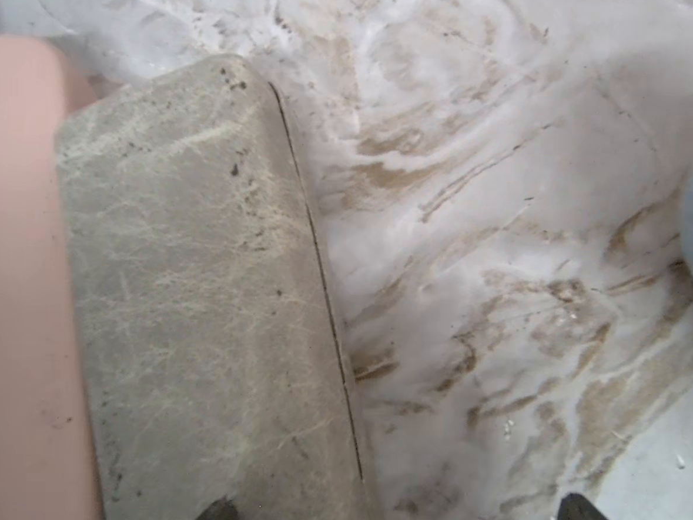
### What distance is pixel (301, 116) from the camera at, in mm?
150 mm

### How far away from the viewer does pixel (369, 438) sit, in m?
0.122 m

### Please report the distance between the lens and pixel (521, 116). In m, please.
0.134 m

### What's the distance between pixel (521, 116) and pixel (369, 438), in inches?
4.5 in

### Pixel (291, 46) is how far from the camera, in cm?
15.6 cm

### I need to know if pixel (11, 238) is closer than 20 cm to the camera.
yes

